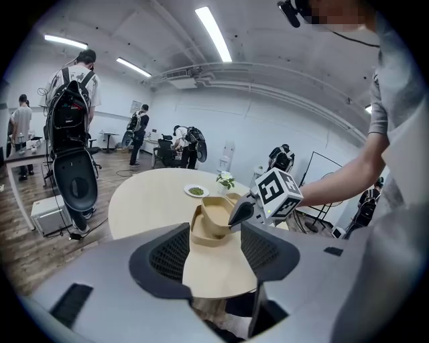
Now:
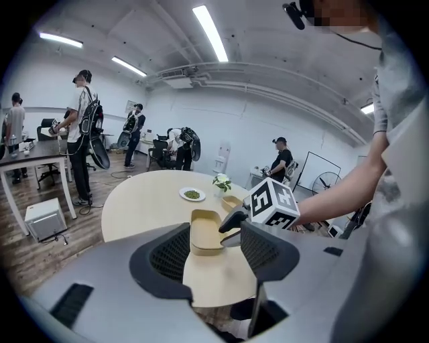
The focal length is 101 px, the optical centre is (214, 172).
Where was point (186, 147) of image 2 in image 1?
[191, 148]
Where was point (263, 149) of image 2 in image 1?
[267, 148]
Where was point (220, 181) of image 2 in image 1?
[223, 179]
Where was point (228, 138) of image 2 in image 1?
[232, 138]
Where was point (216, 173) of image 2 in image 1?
[220, 172]
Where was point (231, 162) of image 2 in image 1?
[235, 162]
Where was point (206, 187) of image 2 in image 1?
[210, 185]
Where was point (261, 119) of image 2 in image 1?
[265, 119]
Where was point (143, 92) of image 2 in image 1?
[148, 93]
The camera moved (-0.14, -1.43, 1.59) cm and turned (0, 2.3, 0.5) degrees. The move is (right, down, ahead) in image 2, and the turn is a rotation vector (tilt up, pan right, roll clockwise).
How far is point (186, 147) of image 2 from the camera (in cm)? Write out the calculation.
Match in image 1: (191, 148)
Lens distortion: small
With the camera's turn undone = (191, 148) rotated by (0, -2.3, -0.5) degrees = (186, 148)
Shift in y = 148 - 147 = 1 px, too small to triangulate
Depth ≈ 222.9 cm
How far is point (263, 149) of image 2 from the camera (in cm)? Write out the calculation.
Match in image 1: (267, 148)
Lens distortion: too large to triangulate
Depth ≈ 261.4 cm
